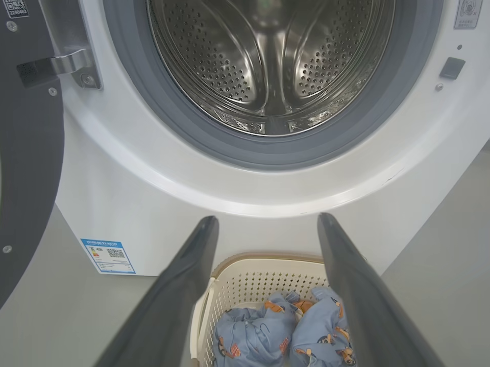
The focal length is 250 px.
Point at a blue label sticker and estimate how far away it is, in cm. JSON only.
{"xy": [107, 254], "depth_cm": 42.6}
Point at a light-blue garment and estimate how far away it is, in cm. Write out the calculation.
Pixel: (252, 335)
Edges: (215, 329), (293, 329)
Span in pixels = 293 - 215 = 78 px
True span ≈ 11.6 cm
Distance = focal length × true span / span in pixels = 250 × 11.6 / 78 = 37.2 cm
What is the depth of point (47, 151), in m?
0.225
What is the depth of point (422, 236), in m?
0.688
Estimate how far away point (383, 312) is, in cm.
6.4
